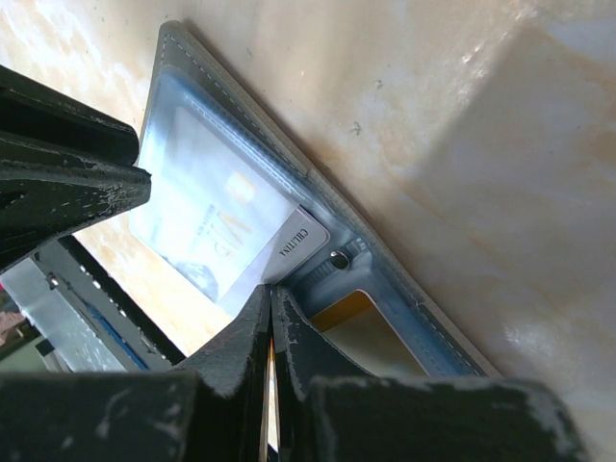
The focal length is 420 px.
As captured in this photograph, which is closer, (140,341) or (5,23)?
(5,23)

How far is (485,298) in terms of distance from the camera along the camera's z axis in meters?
0.099

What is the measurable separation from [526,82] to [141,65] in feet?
0.386

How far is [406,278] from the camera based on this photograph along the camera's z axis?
10.7 centimetres

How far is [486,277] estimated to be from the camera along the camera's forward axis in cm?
9.6

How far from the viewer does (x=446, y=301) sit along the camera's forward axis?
10.7 centimetres

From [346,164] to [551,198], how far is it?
4.5cm

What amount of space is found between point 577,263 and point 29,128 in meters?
0.121

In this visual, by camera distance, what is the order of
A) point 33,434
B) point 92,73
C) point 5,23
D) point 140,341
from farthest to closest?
point 140,341, point 5,23, point 92,73, point 33,434

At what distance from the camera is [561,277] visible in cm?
8.5

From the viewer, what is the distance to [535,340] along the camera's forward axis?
0.315 feet

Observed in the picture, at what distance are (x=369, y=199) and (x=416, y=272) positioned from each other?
22 mm

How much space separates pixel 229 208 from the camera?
0.130 metres

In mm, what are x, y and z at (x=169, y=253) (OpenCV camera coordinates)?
(-57, 9, 167)

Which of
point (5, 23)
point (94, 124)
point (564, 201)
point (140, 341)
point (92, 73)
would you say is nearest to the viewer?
point (564, 201)

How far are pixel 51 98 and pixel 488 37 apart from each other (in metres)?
0.093

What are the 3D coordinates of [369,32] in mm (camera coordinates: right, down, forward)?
(12, -39, 83)

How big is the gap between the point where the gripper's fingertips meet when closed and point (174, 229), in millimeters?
44

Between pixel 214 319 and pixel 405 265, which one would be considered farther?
pixel 214 319

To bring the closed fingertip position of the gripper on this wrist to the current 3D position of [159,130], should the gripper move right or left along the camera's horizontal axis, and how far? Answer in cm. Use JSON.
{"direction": "left", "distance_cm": 3.4}

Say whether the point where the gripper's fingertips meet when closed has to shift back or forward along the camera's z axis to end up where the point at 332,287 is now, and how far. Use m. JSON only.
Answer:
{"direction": "back", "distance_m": 0.026}

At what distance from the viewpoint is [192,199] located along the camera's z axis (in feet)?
0.449

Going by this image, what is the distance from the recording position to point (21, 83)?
0.286 feet

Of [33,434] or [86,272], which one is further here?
[86,272]

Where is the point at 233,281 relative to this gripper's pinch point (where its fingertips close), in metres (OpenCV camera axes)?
(-0.015, -0.003, 0.006)

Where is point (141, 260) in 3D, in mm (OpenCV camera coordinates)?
(-97, 17, 235)

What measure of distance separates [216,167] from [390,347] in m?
0.072
